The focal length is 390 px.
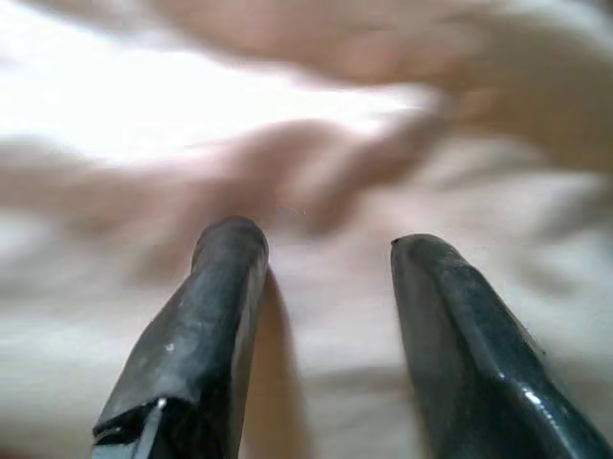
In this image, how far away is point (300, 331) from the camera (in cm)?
10.2

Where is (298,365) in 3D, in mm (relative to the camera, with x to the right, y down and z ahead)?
(-2, 36, 99)

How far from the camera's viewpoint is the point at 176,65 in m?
0.117

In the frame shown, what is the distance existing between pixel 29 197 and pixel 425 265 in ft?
0.329

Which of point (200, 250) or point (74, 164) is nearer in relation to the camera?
point (200, 250)

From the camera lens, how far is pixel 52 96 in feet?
0.356

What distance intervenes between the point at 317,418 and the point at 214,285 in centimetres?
5.2

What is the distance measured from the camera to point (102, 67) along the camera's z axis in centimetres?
11.3

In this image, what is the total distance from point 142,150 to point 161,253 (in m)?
0.030

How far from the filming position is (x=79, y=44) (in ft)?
0.377

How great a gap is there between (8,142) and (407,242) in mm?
109

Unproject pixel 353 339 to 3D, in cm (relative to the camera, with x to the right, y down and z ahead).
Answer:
(1.3, 2.9, 9.8)

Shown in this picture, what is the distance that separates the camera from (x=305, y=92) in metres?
0.125

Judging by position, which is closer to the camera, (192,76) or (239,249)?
(239,249)

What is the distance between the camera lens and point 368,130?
0.403 feet

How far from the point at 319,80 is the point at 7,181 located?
3.78 inches

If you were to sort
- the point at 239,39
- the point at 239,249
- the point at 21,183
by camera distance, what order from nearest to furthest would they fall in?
1. the point at 239,249
2. the point at 21,183
3. the point at 239,39

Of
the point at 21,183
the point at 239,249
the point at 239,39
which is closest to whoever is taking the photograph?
the point at 239,249

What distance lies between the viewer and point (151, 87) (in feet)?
0.371

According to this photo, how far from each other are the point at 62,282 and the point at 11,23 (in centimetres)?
8.4

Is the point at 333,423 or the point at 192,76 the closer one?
the point at 333,423

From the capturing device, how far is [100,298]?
0.095 meters

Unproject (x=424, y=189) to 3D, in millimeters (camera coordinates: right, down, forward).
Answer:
(40, -13, 127)
